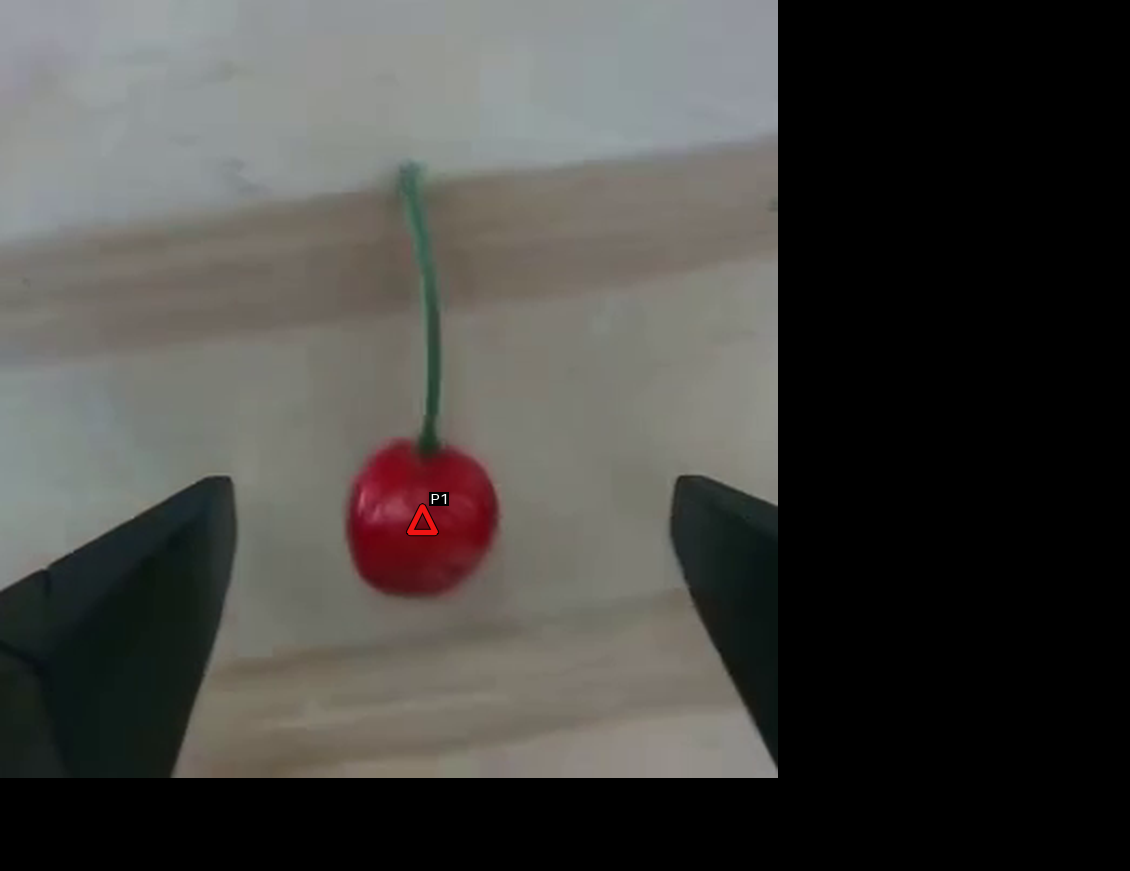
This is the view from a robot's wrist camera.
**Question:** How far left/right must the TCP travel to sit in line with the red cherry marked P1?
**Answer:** Around 0.3 in to the left.

